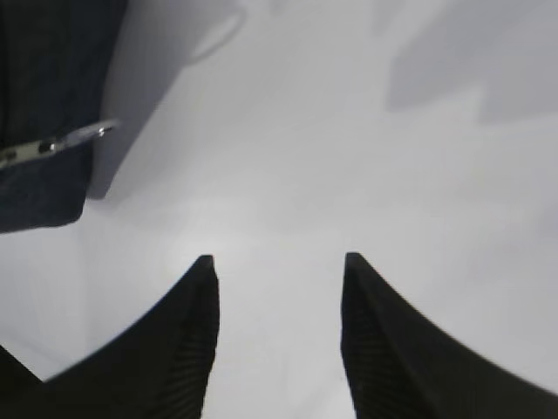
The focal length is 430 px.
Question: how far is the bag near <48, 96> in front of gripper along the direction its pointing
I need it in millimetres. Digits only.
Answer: 75

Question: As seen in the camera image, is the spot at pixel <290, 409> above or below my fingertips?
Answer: below

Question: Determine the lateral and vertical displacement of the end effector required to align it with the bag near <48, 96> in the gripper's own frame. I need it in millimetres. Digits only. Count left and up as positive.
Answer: (89, 37)

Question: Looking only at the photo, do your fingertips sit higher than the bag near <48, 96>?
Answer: no

